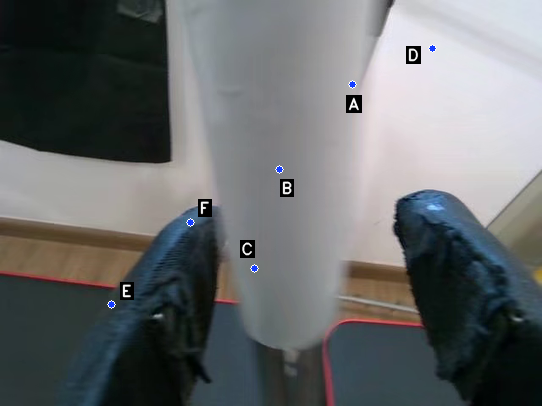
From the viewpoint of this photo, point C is 7.4 cm away.
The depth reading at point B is 5.9 cm.
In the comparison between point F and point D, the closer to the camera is point F.
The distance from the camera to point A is 5.7 cm.
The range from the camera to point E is 6.2 cm.
